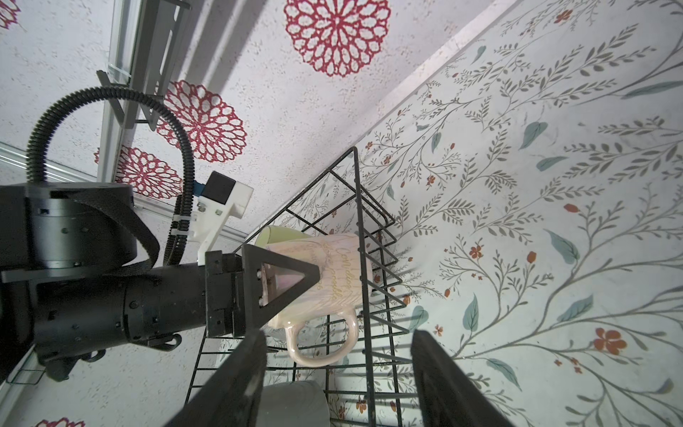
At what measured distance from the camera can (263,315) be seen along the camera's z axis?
19.3 centimetres

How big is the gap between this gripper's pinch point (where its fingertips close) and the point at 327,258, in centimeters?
16.2

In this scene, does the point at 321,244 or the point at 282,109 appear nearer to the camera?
the point at 321,244

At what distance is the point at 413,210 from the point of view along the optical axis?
1.116ft

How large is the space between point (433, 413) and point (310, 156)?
0.586m

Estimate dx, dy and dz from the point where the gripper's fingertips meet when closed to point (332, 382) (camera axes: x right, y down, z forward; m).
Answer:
(-0.010, 0.179, 0.244)

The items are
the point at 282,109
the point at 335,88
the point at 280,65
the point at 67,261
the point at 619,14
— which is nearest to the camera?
the point at 67,261

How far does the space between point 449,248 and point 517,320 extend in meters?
0.089

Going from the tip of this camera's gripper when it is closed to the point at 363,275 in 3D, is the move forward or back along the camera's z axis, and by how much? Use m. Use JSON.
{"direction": "forward", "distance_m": 0.109}

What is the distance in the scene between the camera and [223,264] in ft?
0.687

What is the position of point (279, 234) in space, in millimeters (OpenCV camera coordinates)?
(-93, 36, 375)

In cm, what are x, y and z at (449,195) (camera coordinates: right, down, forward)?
(14.2, -1.6, 30.4)

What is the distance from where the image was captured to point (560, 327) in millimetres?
188

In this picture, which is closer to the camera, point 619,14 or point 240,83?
point 619,14

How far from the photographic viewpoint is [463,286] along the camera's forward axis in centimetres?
25.3

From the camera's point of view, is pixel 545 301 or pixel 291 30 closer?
pixel 545 301

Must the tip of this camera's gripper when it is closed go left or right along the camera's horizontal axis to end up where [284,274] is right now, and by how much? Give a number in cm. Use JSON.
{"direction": "left", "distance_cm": 5.1}

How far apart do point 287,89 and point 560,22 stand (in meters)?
0.419

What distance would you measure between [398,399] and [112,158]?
77.9 centimetres

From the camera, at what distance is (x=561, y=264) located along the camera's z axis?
20.1 cm

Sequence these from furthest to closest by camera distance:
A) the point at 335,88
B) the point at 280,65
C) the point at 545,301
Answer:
the point at 335,88 → the point at 280,65 → the point at 545,301

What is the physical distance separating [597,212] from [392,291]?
0.210m

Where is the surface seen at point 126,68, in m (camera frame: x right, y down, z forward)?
(-0.366, -0.226, 0.410)

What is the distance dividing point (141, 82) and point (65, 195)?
26.5cm

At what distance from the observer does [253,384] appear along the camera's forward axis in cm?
8.4

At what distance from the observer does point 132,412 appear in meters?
0.589

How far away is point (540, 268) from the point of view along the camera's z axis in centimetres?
21.0
